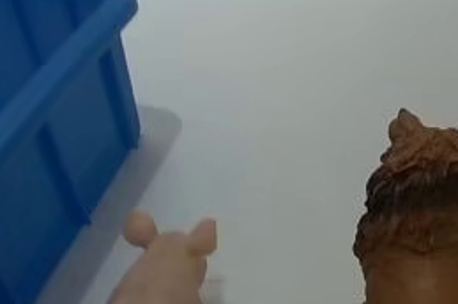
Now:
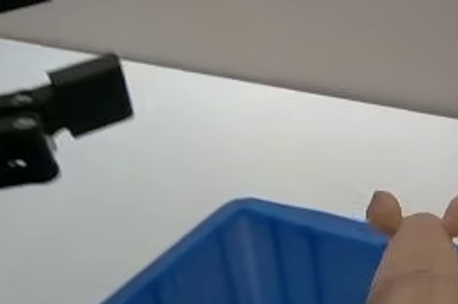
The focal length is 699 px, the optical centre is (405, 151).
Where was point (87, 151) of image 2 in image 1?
out of view
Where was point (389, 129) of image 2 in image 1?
out of view
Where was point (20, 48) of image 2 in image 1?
out of view
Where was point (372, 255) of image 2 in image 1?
out of view
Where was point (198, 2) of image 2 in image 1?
out of view
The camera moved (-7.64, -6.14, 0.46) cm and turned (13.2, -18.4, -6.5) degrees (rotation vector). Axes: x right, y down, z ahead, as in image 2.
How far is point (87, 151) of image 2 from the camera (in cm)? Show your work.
Match in image 1: out of view, so can't triangulate
Estimated depth ≈ 57.6 cm
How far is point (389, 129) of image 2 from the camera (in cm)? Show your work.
Match in image 1: out of view, so can't triangulate
Estimated depth ≈ 59.1 cm
